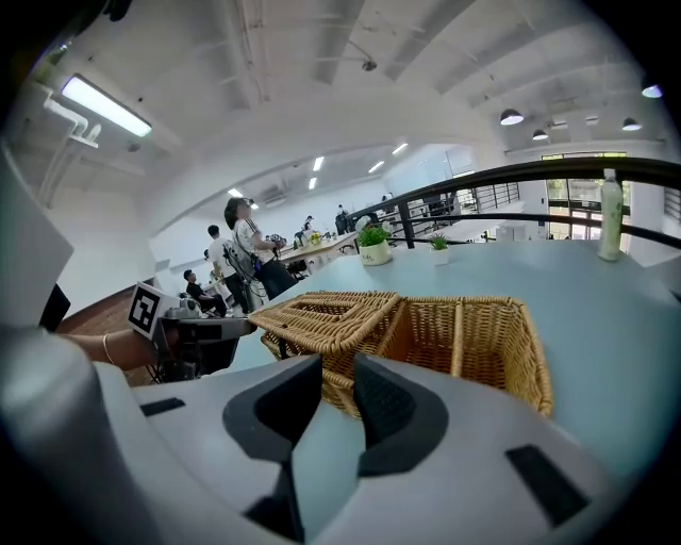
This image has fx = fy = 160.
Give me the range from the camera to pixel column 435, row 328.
Around 7.0 inches.
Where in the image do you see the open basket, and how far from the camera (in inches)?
column 479, row 342, 5.9 inches
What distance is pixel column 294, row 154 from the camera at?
About 84.6 inches.
